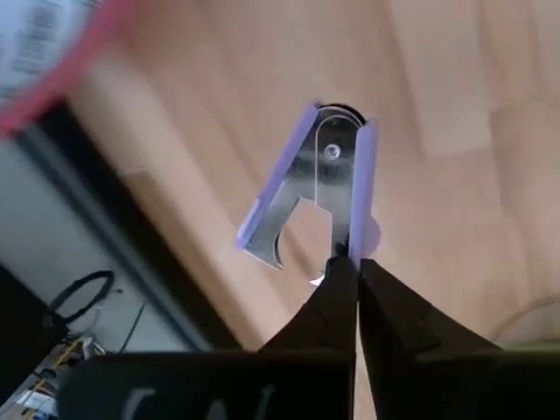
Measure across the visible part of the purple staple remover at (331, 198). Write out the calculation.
Physical size: about 3.4 cm
Opposite edges: (274, 167), (374, 222)
Apparent size = sqrt((374 - 274)^2 + (222 - 167)^2) = 114 px
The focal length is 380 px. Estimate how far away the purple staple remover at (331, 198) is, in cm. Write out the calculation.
Distance = focal length * physical size / apparent size = 380 * 3.4 / 114 = 11.3 cm
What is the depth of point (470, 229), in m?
0.149
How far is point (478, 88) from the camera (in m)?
0.119
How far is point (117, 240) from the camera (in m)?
0.173
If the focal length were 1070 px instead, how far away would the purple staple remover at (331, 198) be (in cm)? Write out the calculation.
Distance = focal length * physical size / apparent size = 1070 * 3.4 / 114 = 31.9 cm
